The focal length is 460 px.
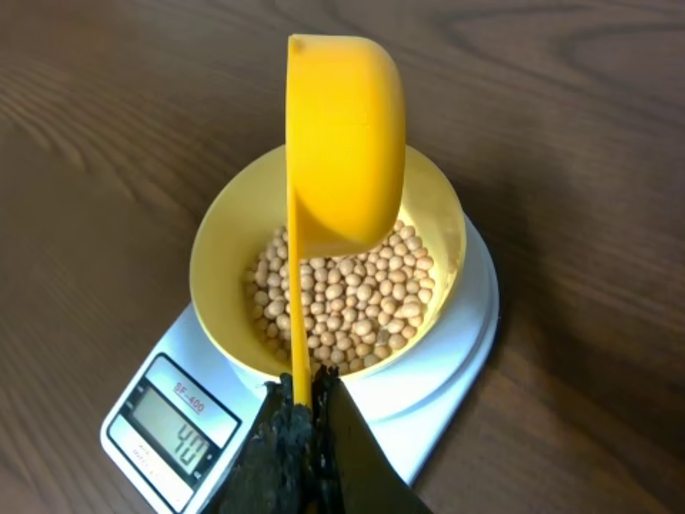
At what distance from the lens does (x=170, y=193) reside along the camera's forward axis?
0.344 m

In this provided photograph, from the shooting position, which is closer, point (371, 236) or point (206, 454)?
point (371, 236)

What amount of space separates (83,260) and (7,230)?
0.321 feet

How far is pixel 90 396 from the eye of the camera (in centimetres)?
27.7

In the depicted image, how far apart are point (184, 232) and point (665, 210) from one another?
0.950ft

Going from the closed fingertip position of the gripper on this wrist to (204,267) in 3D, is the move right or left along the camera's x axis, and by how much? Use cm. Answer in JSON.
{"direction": "left", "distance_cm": 5.4}

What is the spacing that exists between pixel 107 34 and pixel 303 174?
49.0 cm

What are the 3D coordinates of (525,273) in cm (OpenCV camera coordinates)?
(9.7, 0.9, 26.0)

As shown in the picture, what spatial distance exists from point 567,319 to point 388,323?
97mm

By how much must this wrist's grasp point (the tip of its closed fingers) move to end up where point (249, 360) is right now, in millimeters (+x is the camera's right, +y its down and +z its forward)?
(-29, 8, 94)

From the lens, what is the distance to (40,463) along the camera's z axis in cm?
26.3

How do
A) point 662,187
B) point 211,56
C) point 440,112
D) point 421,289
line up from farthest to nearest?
point 211,56 > point 440,112 > point 662,187 > point 421,289

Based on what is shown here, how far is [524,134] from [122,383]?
0.297m

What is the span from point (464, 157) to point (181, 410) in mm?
227

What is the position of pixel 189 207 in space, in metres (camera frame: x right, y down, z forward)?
(-0.114, -0.037, 0.334)

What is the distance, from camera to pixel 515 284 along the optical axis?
0.846ft

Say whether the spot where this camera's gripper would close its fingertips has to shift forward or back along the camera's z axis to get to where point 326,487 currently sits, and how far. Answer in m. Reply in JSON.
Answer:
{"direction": "back", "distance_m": 0.032}

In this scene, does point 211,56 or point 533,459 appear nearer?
point 533,459

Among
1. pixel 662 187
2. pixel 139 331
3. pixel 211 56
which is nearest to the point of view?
pixel 662 187

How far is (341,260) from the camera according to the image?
22.9 cm

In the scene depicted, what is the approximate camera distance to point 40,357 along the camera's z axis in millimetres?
298

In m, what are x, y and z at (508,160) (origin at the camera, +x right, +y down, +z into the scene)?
(0.101, -0.059, 0.296)

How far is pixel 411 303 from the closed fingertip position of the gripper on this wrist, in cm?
12.5

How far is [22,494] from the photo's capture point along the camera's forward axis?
0.837ft

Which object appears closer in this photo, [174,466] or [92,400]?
[174,466]

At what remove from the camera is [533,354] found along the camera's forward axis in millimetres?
240

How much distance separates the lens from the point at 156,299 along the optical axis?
0.990ft
